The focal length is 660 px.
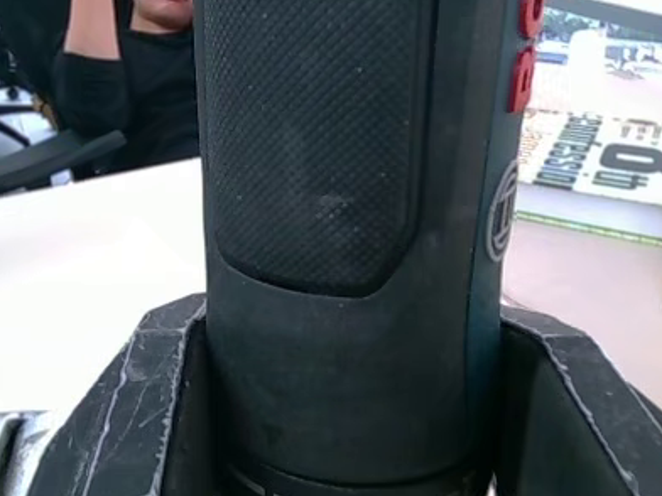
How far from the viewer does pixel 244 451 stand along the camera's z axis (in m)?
0.079

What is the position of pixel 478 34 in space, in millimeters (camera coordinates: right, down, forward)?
(13, -19, 61)

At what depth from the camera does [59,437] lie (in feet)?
0.207

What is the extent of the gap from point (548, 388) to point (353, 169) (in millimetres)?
33

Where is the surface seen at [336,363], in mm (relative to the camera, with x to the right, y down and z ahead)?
(1, 12, 70)

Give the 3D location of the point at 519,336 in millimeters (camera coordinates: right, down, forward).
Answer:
(23, 11, 81)

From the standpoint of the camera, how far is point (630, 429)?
64mm

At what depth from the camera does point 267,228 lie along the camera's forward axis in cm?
6.8

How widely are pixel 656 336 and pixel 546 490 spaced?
38.9 cm

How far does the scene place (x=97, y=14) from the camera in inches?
35.87

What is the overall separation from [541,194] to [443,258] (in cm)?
49.1

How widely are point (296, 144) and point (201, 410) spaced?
3.2cm

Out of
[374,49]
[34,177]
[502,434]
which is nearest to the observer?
[374,49]

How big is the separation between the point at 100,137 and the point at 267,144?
3.142ft

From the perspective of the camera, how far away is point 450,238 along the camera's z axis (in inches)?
2.60

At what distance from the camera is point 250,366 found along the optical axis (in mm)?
74

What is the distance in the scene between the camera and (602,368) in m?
0.073

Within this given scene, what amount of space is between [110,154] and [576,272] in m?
0.712

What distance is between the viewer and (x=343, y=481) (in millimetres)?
76

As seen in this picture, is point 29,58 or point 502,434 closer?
point 502,434

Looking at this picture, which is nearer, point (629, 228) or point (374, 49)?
point (374, 49)

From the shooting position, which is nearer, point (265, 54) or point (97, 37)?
point (265, 54)

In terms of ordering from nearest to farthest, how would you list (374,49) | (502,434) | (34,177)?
(374,49) < (502,434) < (34,177)
